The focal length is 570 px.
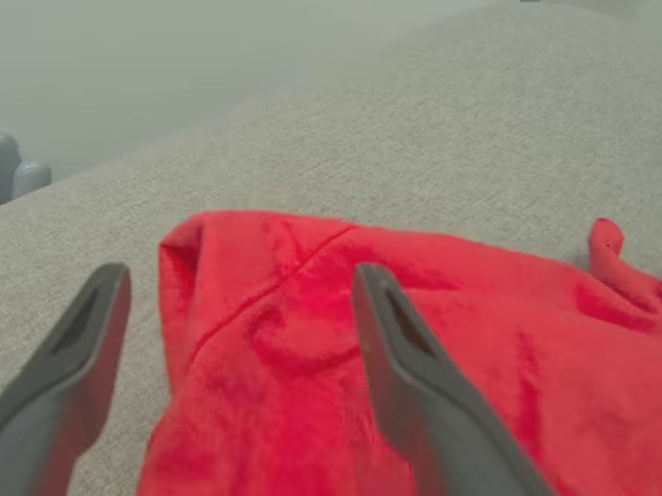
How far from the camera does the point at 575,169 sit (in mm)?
316

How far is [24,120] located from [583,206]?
0.503 metres

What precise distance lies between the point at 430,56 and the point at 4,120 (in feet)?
1.325

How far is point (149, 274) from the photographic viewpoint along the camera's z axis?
0.752 feet

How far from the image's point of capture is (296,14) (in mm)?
720

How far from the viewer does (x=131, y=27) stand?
0.562 meters

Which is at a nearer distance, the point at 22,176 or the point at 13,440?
the point at 13,440

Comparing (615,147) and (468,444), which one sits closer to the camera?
(468,444)

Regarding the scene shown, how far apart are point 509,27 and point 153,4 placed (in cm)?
34.4

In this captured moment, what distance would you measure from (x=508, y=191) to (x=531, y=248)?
0.042m

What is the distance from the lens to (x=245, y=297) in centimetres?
12.1

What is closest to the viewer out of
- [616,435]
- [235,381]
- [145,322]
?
[235,381]

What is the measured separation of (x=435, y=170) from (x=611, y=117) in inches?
5.14

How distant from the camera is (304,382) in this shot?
0.117 m

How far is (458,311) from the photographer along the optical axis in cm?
14.1

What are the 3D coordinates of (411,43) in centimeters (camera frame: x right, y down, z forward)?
(6.1, -15.9, 45.4)

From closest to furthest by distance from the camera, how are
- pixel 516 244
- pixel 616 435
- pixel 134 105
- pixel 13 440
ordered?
pixel 13 440 < pixel 616 435 < pixel 516 244 < pixel 134 105

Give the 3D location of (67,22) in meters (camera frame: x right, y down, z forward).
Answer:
(-0.253, -0.221, 0.509)

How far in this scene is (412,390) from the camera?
0.081 m

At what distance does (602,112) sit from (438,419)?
1.121 ft

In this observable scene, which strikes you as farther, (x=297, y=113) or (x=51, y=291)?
(x=297, y=113)

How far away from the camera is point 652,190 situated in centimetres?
31.0

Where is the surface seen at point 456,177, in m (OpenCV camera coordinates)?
(0.062, -0.036, 0.301)
